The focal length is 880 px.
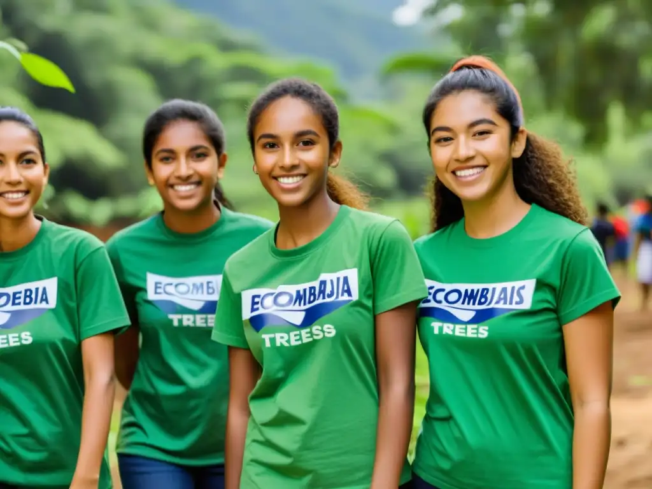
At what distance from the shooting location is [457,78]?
2500 millimetres

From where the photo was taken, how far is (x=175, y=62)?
15.4 m

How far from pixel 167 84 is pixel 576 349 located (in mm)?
14044

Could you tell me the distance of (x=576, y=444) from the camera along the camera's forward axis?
88.0 inches

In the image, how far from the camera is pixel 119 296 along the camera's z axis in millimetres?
2689

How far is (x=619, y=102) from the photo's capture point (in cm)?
1105

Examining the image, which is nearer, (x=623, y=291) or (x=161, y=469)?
(x=161, y=469)

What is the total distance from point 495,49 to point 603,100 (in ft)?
4.84

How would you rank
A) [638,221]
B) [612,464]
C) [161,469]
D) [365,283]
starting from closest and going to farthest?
[365,283] → [161,469] → [612,464] → [638,221]

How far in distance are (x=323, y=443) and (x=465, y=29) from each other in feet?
31.3

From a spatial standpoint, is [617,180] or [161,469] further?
[617,180]

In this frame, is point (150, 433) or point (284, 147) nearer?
point (284, 147)

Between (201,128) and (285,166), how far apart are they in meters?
0.89

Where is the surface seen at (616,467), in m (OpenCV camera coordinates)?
(1.91, 1.46, 5.76)

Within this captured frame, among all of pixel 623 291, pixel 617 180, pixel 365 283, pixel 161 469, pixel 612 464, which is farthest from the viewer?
pixel 617 180

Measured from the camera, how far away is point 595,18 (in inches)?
397

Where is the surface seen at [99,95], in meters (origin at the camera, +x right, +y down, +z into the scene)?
(-3.53, -2.32, 13.66)

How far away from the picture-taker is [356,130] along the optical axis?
1433cm

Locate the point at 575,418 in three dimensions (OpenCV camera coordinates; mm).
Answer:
(643, 448, 2256)

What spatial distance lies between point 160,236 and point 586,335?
164 cm

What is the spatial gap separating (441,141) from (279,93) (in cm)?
48

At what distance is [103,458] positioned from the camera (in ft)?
8.98

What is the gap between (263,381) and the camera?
8.02 feet
